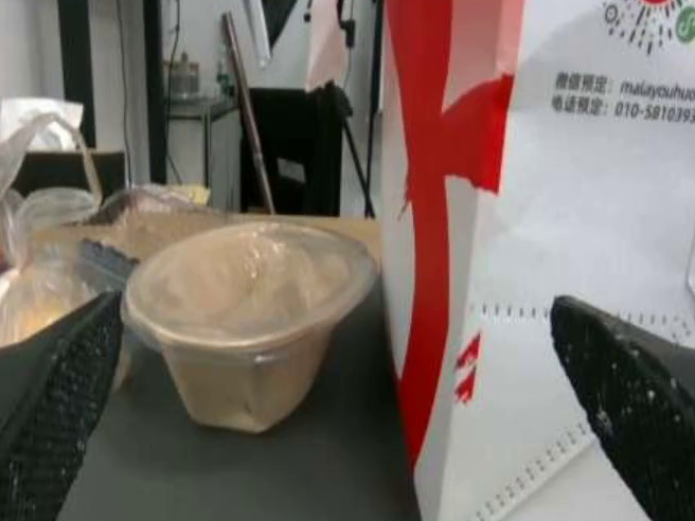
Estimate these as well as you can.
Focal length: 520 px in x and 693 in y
Question: Does the camera see point (225,413) from a shorter distance than point (56,450)? Write 1 for yes and 0 for no.
Answer: 0

Question: Does the camera see point (354,430) from a shorter distance than point (65,452)? Write 1 for yes and 0 for no.
Answer: 0

Question: Does the camera see point (677,106) from a shorter distance than point (224,16)? Write 1 for yes and 0 for no.
Answer: 1

Question: If I'm looking through this camera, how far away is point (170,399)?
Answer: 34.7 cm

Question: What is the Euclidean distance between point (170,399) and point (677,106)?
Answer: 30.5 cm

